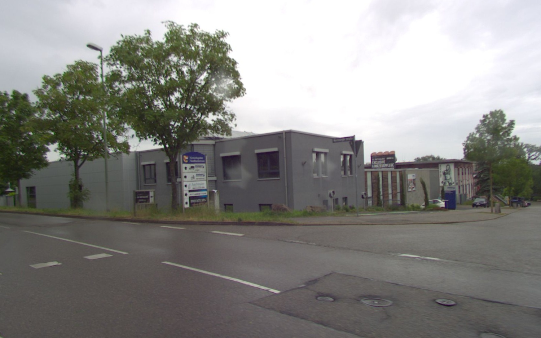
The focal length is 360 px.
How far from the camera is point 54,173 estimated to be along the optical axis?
42201 mm

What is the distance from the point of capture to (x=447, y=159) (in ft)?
217

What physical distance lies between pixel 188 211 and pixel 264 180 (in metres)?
11.0

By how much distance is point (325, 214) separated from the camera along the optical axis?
15859 mm

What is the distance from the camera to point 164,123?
16.4m

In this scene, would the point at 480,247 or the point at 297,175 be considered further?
the point at 297,175

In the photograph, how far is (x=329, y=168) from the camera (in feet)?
94.0

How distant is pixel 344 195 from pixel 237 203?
9.51 metres

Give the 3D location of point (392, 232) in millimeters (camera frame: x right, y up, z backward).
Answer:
(3558, -1824, -10461)

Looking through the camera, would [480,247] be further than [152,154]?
No

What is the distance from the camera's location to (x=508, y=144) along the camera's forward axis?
88.9ft

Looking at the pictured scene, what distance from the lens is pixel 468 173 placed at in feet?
255

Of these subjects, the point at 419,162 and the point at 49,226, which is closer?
the point at 49,226

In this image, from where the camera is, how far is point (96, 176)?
120 feet

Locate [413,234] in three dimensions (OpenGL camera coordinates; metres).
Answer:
(4.05, -1.80, -10.11)

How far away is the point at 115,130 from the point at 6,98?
12.7 meters

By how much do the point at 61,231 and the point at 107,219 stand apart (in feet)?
12.9

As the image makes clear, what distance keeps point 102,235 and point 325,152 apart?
19.9 m

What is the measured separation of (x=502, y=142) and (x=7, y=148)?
37.8 meters

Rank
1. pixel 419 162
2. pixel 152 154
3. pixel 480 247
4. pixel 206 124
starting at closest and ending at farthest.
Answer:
pixel 480 247 → pixel 206 124 → pixel 152 154 → pixel 419 162

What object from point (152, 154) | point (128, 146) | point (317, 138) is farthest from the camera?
point (152, 154)

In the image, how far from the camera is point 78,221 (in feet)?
56.2

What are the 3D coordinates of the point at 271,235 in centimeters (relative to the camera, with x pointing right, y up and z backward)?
(3, -186, -1024)
